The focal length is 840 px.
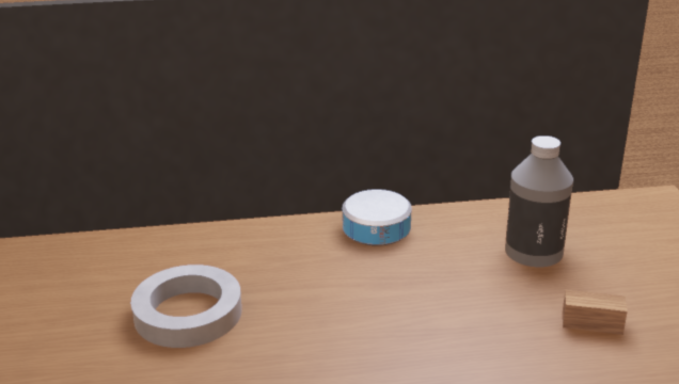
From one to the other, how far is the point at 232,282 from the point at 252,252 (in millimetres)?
100

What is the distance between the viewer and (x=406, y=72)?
1189 mm

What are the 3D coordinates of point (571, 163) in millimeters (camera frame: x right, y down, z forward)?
(359, -44, 1298)

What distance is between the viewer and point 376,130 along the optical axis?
4.025 ft

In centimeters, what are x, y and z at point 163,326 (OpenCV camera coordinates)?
(-17.6, 13.5, 84.1)

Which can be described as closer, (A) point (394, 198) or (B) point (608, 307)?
(B) point (608, 307)

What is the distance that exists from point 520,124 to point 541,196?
350mm

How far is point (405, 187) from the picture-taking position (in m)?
1.279

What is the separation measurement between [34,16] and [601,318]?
0.785m

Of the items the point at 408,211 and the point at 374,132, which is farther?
the point at 374,132

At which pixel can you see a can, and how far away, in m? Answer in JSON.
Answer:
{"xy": [377, 218], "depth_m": 1.001}

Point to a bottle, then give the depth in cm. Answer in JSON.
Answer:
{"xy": [539, 206], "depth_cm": 93.0}

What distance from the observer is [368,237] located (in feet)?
3.292

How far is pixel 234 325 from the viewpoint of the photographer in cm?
87.8

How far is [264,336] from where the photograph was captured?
2.834 ft

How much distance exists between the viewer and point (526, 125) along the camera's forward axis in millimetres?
1255

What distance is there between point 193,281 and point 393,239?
0.244 metres

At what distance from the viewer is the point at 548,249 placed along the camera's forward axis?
3.138 feet

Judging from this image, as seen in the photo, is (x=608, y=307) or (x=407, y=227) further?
(x=407, y=227)
